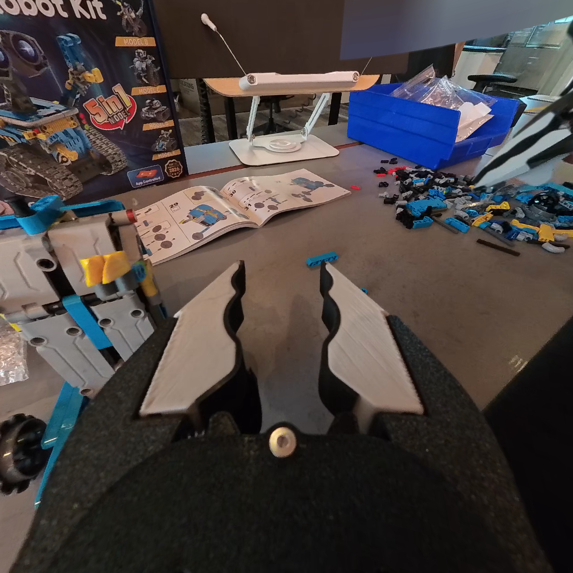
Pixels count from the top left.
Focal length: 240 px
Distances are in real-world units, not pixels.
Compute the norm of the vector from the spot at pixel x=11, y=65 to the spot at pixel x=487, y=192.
The distance is about 65.0 centimetres.

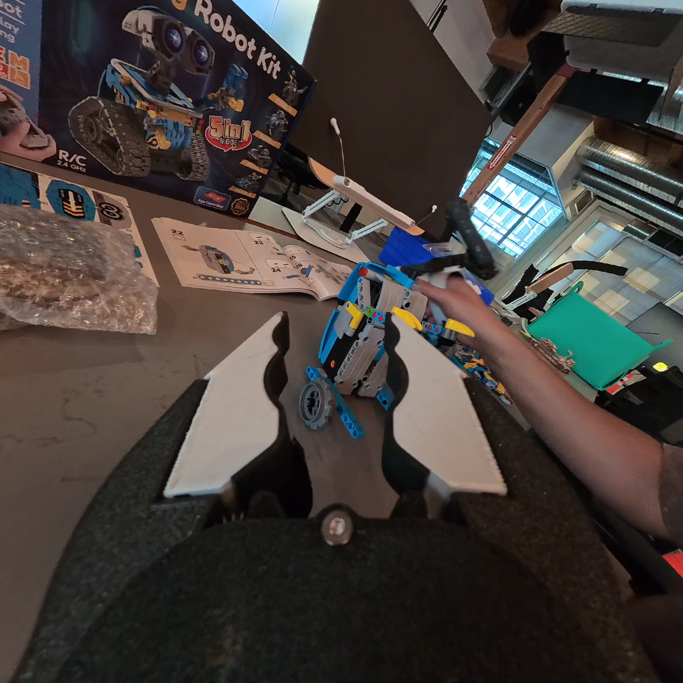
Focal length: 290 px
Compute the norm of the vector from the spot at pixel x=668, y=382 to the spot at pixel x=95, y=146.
The distance is about 374.7 centimetres.

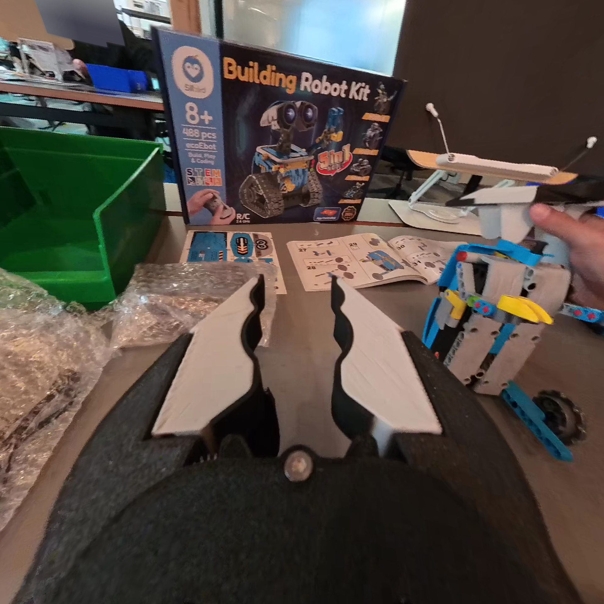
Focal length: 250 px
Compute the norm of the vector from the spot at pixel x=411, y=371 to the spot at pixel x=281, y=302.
The distance is about 22.7 centimetres.

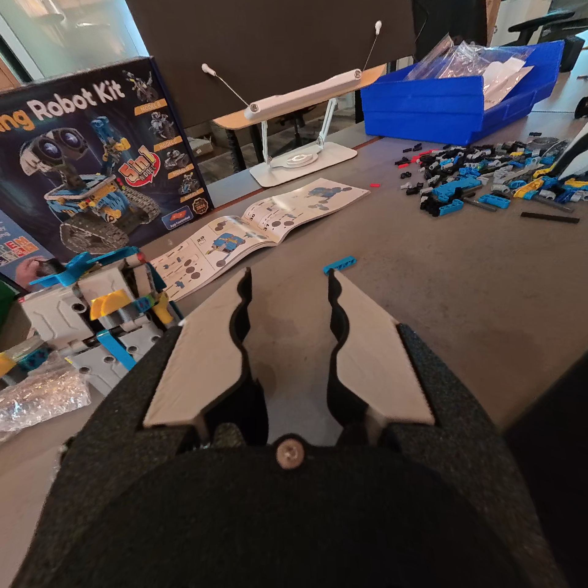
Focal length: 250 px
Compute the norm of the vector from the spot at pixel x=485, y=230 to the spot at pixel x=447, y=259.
The distance is about 6.9 centimetres.

